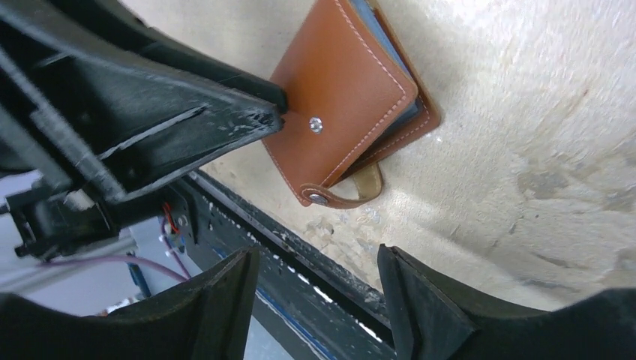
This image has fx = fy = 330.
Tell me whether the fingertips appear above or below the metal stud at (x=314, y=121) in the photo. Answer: Below.
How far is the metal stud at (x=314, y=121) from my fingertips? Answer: Approximately 0.059 m.
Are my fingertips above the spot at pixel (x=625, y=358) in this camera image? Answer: Yes.
